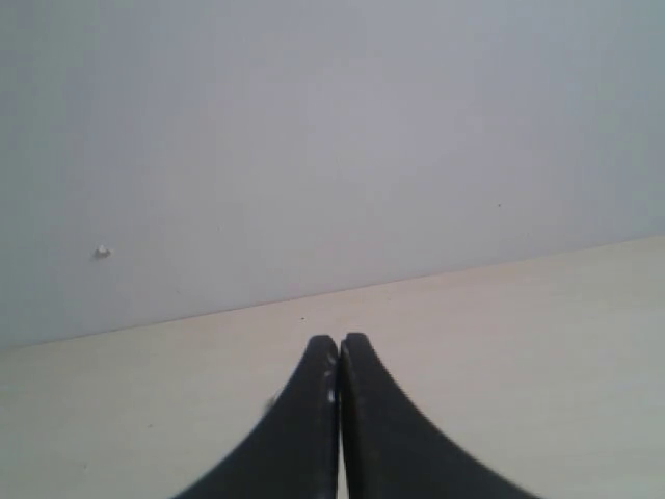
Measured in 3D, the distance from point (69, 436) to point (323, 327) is 29.8 cm.
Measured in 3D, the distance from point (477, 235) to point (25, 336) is 69.9 cm.
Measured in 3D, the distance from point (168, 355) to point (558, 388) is 46.3 cm.
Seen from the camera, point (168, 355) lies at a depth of 66.6 cm.
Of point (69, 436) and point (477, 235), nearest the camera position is point (69, 436).
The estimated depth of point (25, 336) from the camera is 80.7 cm.
